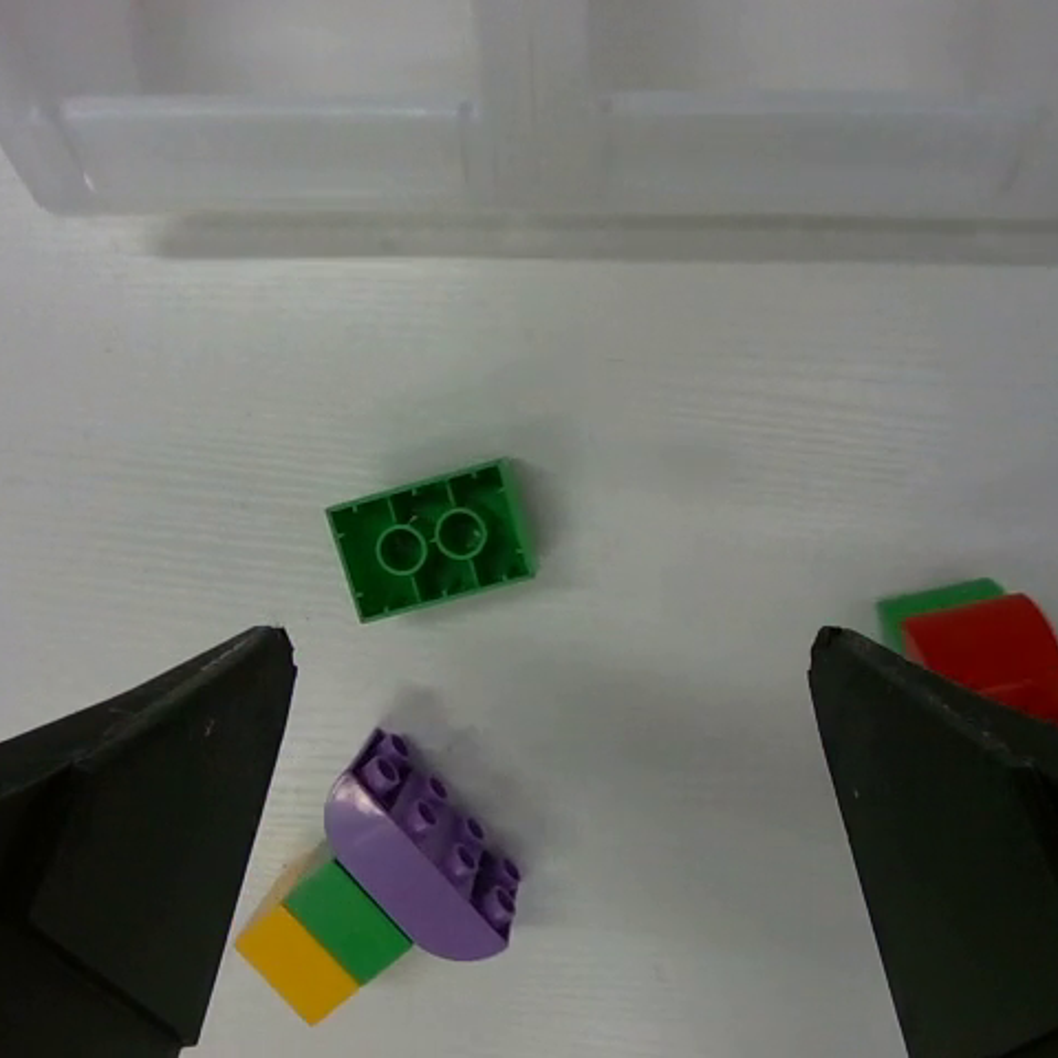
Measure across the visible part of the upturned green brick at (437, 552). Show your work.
Physical span ≈ 3.1 cm
Opposite edges: (417, 483), (450, 597)
Apparent span = √((450 − 417)² + (597 − 483)²) = 119 px
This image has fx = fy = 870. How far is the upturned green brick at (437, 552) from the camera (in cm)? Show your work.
Distance = focal length × physical span / apparent span = 870 × 3.1 / 119 = 22.7 cm
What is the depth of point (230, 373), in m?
0.239
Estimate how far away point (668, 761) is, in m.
0.248
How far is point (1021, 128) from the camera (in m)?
0.182
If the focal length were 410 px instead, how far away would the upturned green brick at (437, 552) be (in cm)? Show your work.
Distance = focal length × physical span / apparent span = 410 × 3.1 / 119 = 10.7 cm
